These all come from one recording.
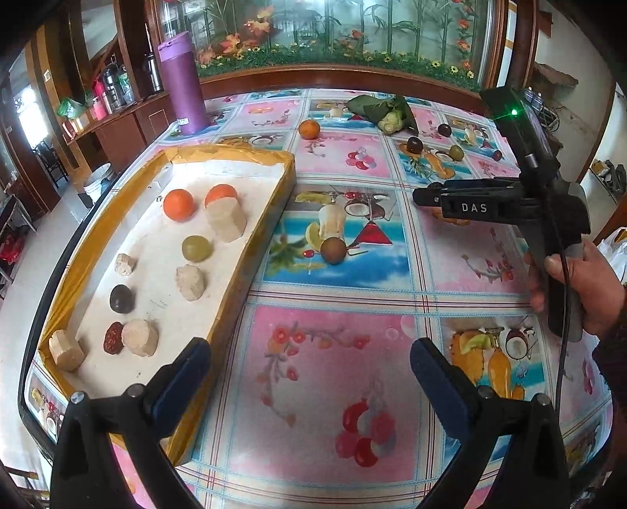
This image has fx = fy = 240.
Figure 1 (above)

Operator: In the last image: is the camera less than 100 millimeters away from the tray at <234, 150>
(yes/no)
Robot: no
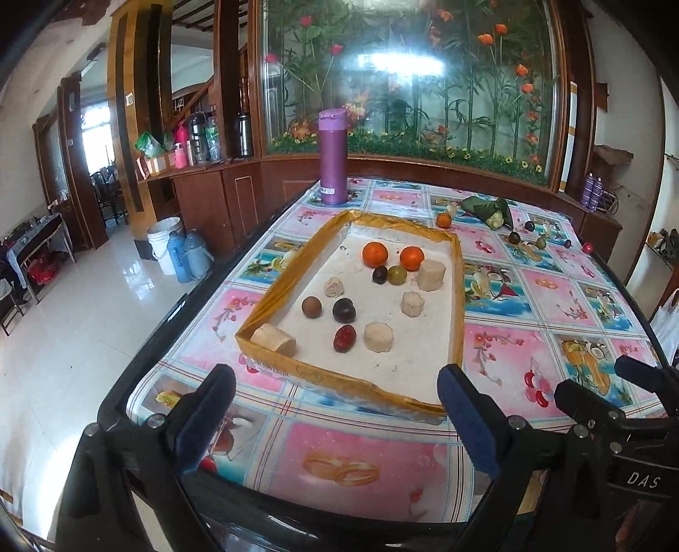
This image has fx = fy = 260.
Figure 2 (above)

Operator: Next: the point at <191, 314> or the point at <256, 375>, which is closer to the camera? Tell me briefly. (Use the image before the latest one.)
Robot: The point at <256, 375>, I think.
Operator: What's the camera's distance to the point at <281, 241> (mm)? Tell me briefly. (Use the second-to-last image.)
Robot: Looks like 215 millimeters.
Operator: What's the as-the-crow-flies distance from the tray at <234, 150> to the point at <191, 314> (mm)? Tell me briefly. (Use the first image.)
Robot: Roughly 186 millimeters in a straight line.
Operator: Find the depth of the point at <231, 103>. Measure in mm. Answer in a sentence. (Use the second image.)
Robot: It's roughly 1206 millimeters from the lens.
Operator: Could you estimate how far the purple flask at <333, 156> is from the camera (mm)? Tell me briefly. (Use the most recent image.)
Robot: Depth: 512 millimeters.
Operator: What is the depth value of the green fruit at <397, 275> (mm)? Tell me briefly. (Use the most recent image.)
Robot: Roughly 323 millimeters from the viewpoint.
